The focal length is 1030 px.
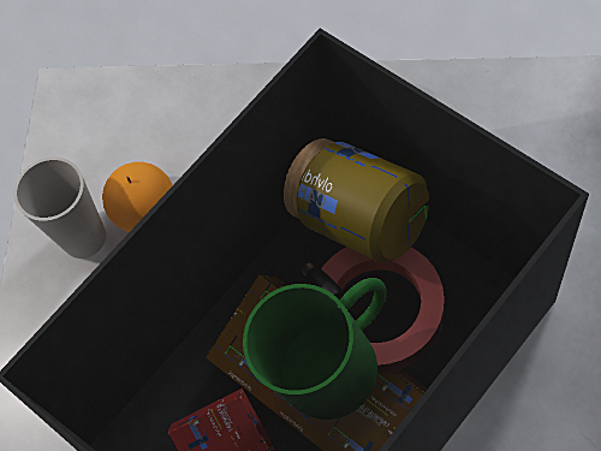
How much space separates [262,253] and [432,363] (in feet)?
0.656

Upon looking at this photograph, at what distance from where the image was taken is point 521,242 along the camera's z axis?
35.44 inches

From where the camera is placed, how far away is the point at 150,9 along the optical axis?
78.72 inches

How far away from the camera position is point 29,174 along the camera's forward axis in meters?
0.966

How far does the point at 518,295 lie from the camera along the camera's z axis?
76.9 cm

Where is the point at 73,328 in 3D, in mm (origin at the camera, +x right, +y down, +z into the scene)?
(-177, 81, 799)

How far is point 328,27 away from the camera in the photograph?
1.934 meters

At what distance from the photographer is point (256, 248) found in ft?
3.277

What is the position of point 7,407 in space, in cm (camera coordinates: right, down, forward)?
(-27.9, 17.3, 97.6)

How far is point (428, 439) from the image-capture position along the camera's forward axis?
81.8cm

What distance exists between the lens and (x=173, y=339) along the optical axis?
0.963 metres

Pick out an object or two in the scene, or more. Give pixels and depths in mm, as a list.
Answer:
- mug (314,346): 859 mm
- box (226,450): 879 mm
- plug (321,279): 861 mm
- jar (357,199): 829 mm

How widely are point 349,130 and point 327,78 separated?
2.88 inches

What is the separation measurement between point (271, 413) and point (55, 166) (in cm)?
30.7
